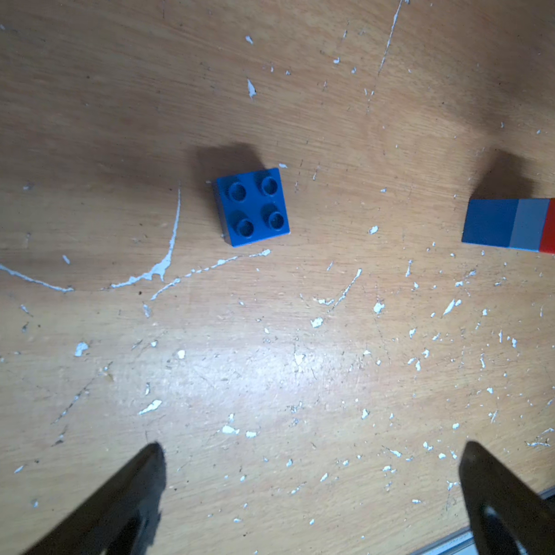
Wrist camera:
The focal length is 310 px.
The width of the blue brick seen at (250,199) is 3.3cm.
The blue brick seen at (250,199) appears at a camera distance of 15.4cm.
